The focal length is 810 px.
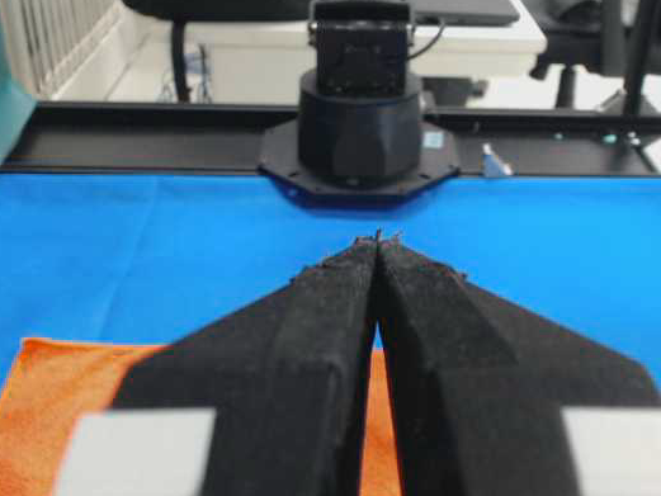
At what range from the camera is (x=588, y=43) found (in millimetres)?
1637

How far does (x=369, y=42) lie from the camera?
66.9 cm

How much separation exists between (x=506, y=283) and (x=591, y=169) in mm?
242

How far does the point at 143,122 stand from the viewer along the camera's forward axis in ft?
3.041

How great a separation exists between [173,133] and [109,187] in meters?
0.132

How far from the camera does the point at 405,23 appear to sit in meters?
0.664

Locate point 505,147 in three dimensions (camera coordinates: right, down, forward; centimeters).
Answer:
(19.3, -11.0, 88.4)

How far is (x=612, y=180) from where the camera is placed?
0.817m

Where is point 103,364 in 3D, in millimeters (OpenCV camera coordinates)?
(-156, 80, 560)

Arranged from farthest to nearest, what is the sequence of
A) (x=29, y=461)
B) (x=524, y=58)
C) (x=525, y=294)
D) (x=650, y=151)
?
(x=524, y=58), (x=650, y=151), (x=525, y=294), (x=29, y=461)

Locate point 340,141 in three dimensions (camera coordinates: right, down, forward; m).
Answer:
(0.009, -0.096, 0.727)

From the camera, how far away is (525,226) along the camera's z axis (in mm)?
741

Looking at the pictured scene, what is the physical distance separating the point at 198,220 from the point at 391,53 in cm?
23.2

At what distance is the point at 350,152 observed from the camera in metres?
0.730

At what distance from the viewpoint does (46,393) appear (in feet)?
1.754

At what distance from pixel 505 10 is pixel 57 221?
0.817m

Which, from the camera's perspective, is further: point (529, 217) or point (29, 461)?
point (529, 217)

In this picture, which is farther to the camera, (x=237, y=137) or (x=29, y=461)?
(x=237, y=137)

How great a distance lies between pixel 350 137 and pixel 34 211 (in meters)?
0.306

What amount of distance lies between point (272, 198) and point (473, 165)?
219 mm

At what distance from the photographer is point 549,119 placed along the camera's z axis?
912 millimetres

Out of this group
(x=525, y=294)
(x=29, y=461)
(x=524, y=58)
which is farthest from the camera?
(x=524, y=58)
